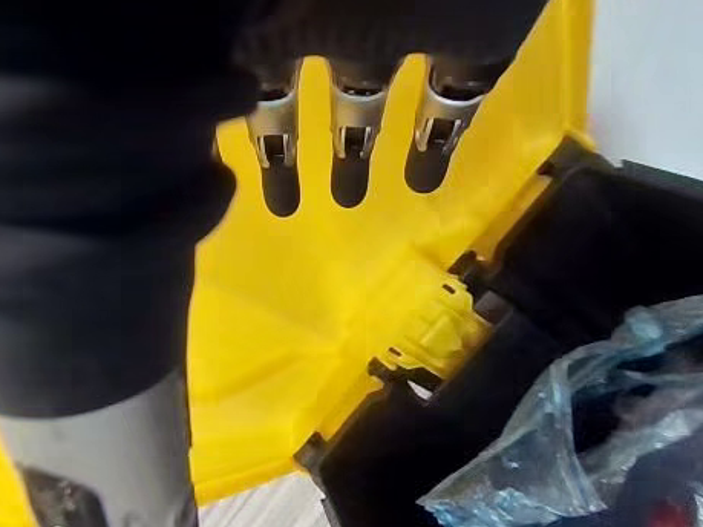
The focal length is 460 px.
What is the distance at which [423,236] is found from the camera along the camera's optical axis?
11.78 inches

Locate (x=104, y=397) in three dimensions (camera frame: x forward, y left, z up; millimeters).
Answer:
(64, 37, -20)

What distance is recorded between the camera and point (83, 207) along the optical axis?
4.8cm

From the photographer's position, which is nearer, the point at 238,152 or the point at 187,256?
the point at 187,256

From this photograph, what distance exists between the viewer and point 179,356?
74 millimetres

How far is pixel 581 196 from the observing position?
350mm

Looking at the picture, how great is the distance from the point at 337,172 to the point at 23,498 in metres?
0.165

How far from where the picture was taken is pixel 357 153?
0.558 ft

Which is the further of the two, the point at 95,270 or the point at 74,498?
the point at 74,498

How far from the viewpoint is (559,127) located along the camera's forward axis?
1.148ft

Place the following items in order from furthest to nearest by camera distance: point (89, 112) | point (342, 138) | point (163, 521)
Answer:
point (342, 138) > point (163, 521) > point (89, 112)

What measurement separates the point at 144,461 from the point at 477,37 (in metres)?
0.086

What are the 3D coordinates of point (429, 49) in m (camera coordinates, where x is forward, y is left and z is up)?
(0.072, -0.011, 0.031)

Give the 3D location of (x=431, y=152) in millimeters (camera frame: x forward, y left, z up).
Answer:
(189, -30, 43)

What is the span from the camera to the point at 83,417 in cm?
6.5

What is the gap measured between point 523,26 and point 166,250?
2.30 inches

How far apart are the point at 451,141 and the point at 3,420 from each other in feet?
0.529

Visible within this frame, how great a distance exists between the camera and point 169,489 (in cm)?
8.7

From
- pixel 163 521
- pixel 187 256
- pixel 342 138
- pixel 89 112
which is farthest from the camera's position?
pixel 342 138

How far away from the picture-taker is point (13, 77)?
0.129 feet

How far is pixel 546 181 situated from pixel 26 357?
13.91 inches

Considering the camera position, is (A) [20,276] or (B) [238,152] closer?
(A) [20,276]
